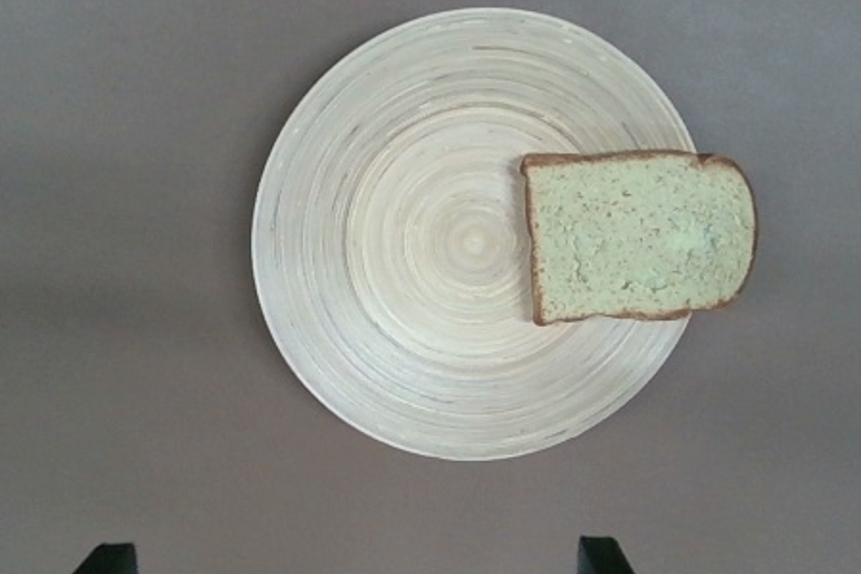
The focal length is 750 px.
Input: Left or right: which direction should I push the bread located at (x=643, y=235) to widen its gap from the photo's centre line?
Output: right
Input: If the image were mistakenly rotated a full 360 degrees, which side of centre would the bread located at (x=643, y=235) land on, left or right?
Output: right
